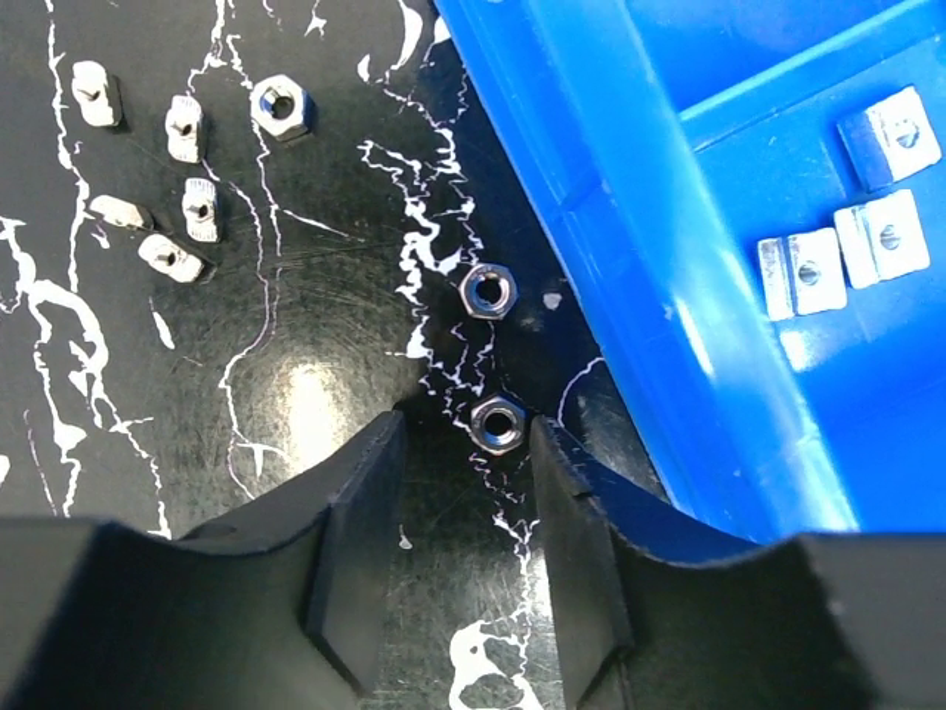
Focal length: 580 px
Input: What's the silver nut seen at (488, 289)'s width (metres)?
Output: 0.014 m
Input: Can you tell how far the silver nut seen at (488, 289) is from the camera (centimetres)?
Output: 14.8 cm
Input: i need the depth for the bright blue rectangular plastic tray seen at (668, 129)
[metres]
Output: 0.077 m
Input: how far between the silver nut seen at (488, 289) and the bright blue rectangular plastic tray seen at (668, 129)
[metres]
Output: 0.076 m
